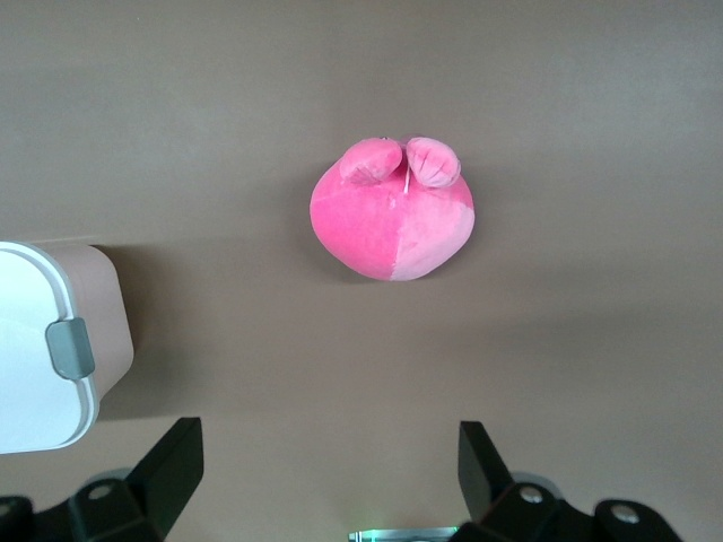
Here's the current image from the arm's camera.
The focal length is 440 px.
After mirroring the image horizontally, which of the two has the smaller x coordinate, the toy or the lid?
the toy
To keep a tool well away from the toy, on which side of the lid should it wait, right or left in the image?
left
